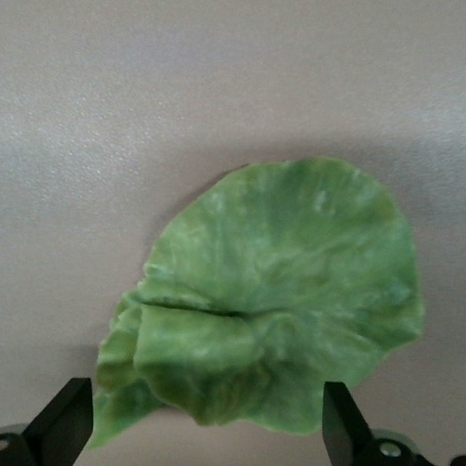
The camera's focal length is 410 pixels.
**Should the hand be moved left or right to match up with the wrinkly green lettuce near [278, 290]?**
right

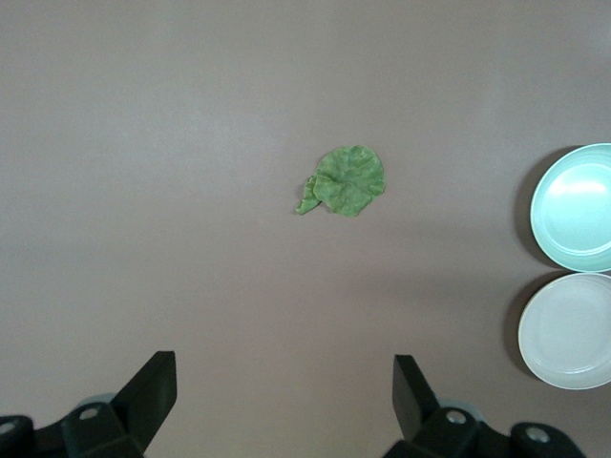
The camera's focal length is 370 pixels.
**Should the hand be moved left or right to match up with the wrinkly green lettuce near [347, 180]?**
right

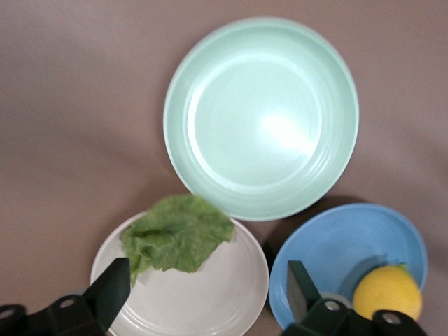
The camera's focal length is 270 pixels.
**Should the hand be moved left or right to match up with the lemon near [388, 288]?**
right

